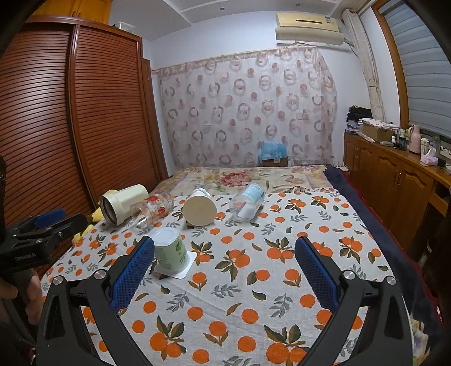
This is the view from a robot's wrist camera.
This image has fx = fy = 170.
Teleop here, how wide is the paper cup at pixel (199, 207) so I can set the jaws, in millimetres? 72 millimetres
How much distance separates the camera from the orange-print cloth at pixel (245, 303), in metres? 0.189 metres
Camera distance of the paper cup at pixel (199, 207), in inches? 14.0 inches
